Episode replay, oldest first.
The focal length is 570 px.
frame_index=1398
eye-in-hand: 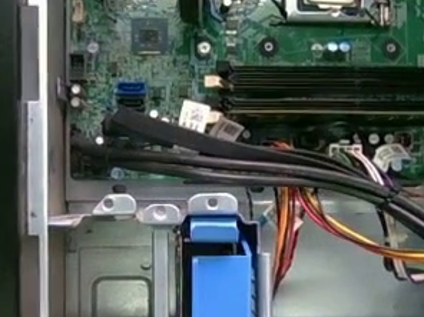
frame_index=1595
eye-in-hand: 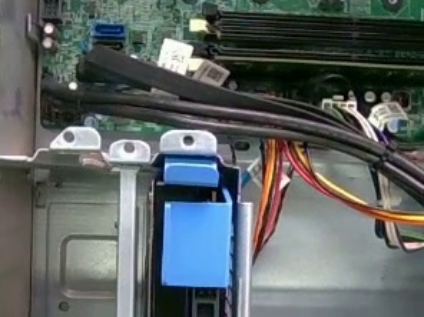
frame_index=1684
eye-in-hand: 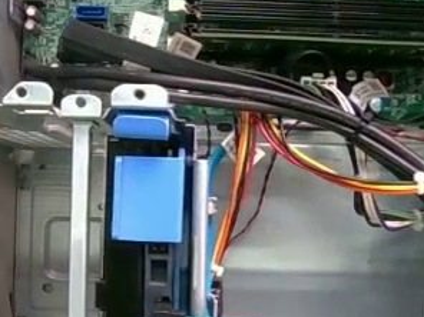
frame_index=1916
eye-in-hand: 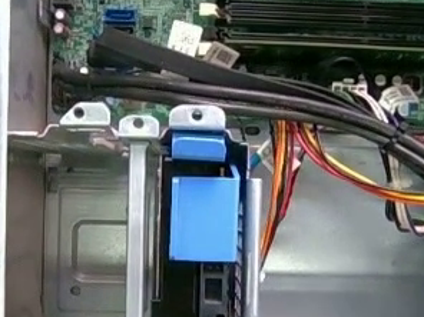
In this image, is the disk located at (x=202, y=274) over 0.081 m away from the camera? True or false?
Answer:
True
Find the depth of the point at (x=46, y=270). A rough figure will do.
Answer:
0.32 m
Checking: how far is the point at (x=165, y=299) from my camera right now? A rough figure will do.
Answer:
0.18 m
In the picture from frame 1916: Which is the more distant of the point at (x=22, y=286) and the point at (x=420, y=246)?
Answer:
The point at (x=420, y=246)
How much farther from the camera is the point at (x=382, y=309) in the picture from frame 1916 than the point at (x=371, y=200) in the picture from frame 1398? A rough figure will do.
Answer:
0.05 m
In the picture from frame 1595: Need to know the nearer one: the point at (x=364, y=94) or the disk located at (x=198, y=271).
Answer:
The disk located at (x=198, y=271)
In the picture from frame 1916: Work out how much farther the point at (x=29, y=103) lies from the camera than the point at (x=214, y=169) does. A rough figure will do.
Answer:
0.10 m
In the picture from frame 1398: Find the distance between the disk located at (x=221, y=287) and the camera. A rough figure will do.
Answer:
0.19 m
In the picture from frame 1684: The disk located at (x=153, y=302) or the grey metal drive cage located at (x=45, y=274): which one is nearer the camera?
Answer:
The disk
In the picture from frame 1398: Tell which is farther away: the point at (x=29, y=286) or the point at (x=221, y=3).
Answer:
The point at (x=221, y=3)
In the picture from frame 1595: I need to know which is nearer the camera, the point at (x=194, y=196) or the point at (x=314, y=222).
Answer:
The point at (x=194, y=196)
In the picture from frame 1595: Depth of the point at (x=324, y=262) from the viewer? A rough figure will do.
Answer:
0.33 m
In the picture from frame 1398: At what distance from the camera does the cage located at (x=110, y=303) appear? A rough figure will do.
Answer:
0.34 m
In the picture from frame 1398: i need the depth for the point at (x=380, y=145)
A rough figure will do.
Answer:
0.34 m
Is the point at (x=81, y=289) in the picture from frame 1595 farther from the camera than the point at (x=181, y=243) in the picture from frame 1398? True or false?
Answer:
True
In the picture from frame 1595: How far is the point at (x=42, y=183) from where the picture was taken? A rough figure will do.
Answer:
0.32 m
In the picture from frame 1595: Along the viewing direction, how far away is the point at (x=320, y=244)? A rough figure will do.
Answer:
0.33 m
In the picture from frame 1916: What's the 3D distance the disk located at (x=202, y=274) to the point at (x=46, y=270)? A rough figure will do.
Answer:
0.17 m
